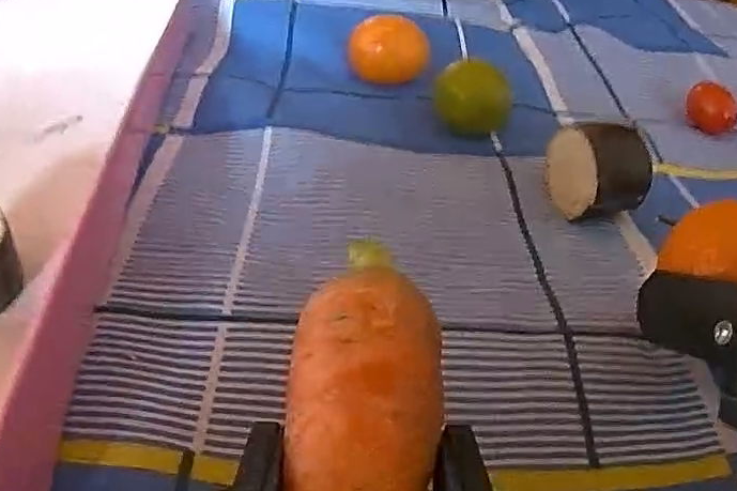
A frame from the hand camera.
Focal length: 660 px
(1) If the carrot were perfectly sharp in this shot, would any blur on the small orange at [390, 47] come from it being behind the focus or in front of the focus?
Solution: behind the focus
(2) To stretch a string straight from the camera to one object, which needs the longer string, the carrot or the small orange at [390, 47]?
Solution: the small orange
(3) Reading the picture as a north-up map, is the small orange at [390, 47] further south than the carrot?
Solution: no
